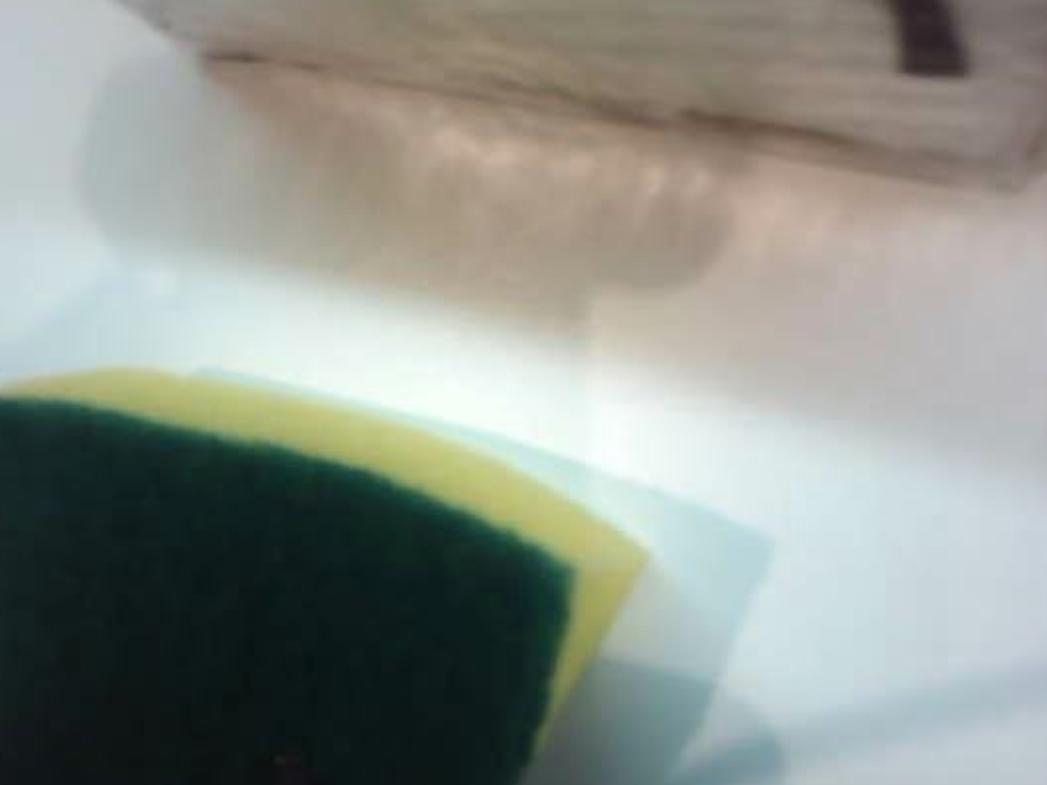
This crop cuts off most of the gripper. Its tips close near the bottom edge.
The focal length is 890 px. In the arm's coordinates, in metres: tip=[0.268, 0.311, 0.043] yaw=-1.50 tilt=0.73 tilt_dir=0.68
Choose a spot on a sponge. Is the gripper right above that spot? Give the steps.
Sponge: at (231, 578)
Spot straight below the gripper: (396, 752)
Gap right in the picture ≈ -0.023 m
Gap up in the picture ≈ 0.018 m
Picture right, in the arm's axes = (cos(yaw), sin(yaw)) = (cos(-1.50), sin(-1.50)) = (0.071, -0.997)
Picture up, in the arm's axes = (-sin(yaw), cos(yaw)) = (0.997, 0.071)
Move = gap right · picture right + gap up · picture up = -0.023 · (0.071, -0.997) + 0.018 · (0.997, 0.071) = (0.016, 0.024) m
Goal = tip + move = (0.268, 0.311) + (0.016, 0.024) = (0.284, 0.335) m
Length of the move = √(0.016² + 0.024²) = 0.029 m
Lined up (within 0.02 m)? 0.029 ≥ 0.02, so no
